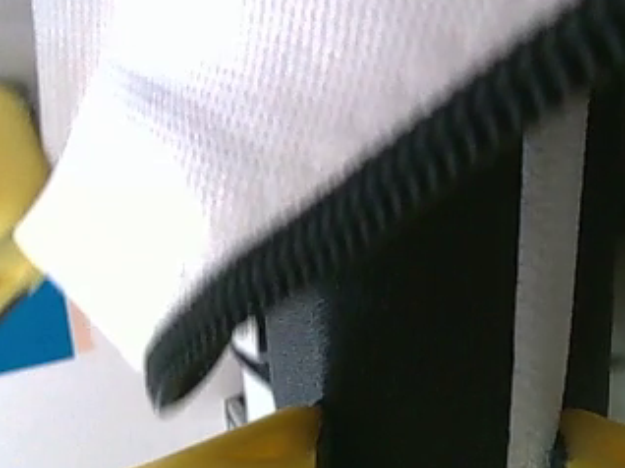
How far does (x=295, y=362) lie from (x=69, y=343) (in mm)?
652

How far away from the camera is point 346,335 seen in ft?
0.277

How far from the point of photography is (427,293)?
7.8 centimetres

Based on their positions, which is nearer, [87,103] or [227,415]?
[87,103]

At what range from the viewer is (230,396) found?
78.0 cm

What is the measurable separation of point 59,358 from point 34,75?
642 mm

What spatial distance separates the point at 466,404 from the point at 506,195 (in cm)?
2.3

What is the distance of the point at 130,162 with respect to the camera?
9.3 centimetres

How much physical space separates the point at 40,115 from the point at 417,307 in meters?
0.057

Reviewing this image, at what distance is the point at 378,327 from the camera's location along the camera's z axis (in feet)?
0.269

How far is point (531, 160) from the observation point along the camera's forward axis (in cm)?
7.0

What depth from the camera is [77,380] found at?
28.36 inches

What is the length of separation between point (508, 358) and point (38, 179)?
0.064 metres

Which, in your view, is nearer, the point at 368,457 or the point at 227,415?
the point at 368,457

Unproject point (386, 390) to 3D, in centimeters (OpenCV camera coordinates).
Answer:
(0.8, 1.7, 8.4)

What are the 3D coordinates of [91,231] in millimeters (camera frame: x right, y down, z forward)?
(-26, -1, 99)

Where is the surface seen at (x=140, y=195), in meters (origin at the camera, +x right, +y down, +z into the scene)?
(-0.019, -0.005, 0.092)

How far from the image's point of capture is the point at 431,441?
0.083m

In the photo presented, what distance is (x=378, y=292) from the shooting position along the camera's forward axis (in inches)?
3.17
